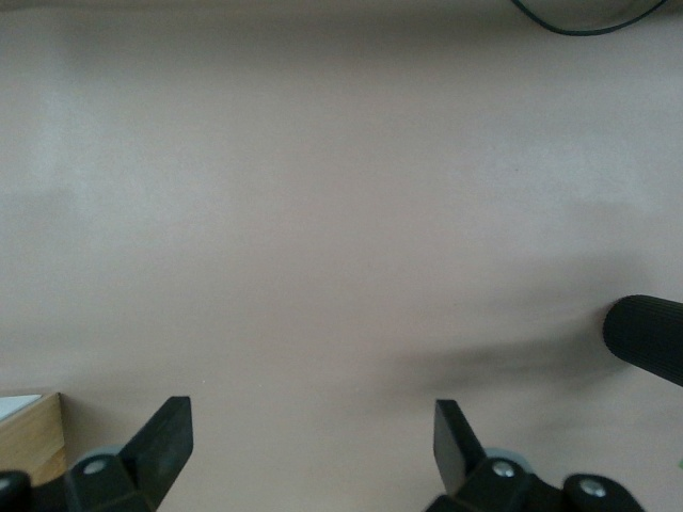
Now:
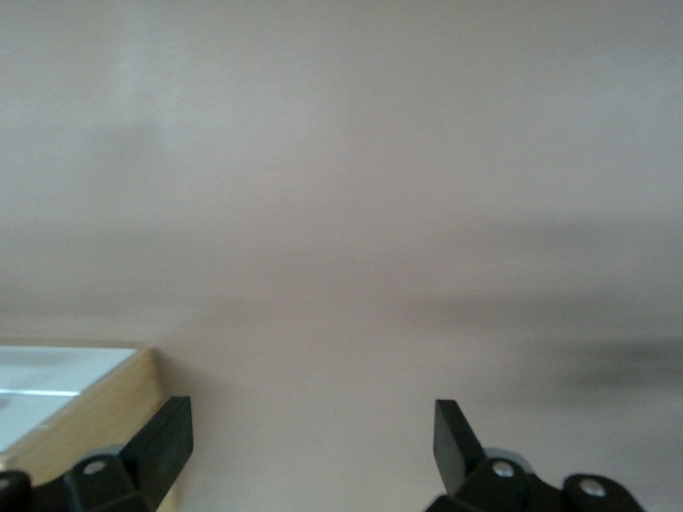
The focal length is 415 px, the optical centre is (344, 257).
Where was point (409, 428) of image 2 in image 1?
[300, 445]
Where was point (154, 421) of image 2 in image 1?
on the gripper
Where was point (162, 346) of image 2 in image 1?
[68, 391]
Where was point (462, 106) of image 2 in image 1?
[322, 174]
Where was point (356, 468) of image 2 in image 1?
[256, 490]
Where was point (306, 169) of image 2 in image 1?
[201, 224]
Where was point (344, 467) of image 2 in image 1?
[244, 491]
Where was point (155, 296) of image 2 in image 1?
[63, 341]
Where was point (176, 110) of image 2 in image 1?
[89, 179]
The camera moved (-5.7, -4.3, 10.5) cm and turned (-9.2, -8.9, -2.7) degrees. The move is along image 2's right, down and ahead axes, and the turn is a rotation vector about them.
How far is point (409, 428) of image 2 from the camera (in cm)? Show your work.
Same point in image 1: (300, 445)
Lens distortion: small
With the camera's turn undone = (300, 445) rotated by (9.2, 8.9, 2.7) degrees = (359, 368)
Disparity in y = 368 - 428 = -60 px
Pixels from centre = 368 - 257 = 111 px
Depth = (focal length · move down - pixels from centre · move ahead) / disparity = (415 · (-4.3) - 111 · 10.5) / (-60) = (-1784.5 - 1165.5) / (-60) = -2950 / (-60) = 49.2 cm
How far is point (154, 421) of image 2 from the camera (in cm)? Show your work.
Same point in image 1: it moves with the camera, so can't triangulate
Depth ≈ 12.9 cm
